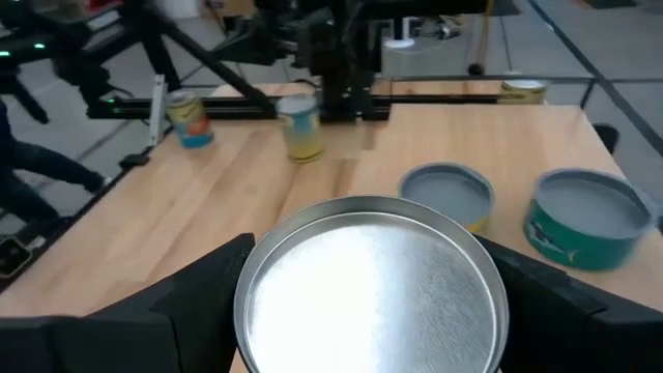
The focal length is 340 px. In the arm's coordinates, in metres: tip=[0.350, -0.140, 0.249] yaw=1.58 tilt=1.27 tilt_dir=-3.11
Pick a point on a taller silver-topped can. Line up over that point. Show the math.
Taller silver-topped can: pixel (369, 285)
Spot straight below the gripper: (362, 245)
Offset right in the picture ≈ 0.000 m
Offset up in the picture ≈ -0.017 m
Picture right, in the arm's axes = (cos(yaw), sin(yaw)) = (cos(1.58), sin(1.58)) = (-0.009, 1.000)
Picture up, in the arm's axes = (-sin(yaw), cos(yaw)) = (-1.000, -0.009)
Move = offset right · picture right + offset up · picture up = 0.000 · (-0.009, 1.000) + (-0.017) · (-1.000, -0.009) = (0.017, 0.000) m
New position = tip + move = (0.350, -0.140) + (0.017, 0.000) = (0.367, -0.140) m
Length of the move = √(0.017² + 0.000²) = 0.017 m
Lined up already (within 0.02 m)? 0.017 < 0.02, so yes
